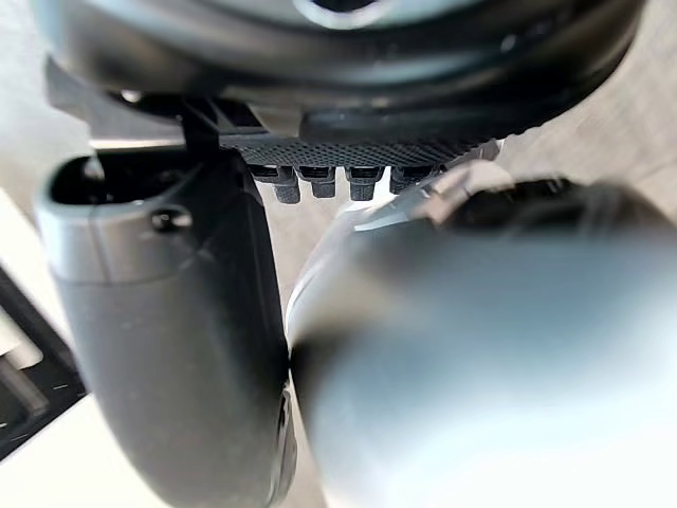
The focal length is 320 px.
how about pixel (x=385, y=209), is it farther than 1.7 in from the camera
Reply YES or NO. YES
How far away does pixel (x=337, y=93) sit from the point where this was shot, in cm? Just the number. 5.1
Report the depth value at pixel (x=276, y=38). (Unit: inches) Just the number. 1.7
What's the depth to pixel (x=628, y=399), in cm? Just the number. 5.3
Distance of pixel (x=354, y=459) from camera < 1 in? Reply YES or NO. NO
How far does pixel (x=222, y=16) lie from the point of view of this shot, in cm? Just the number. 4.0
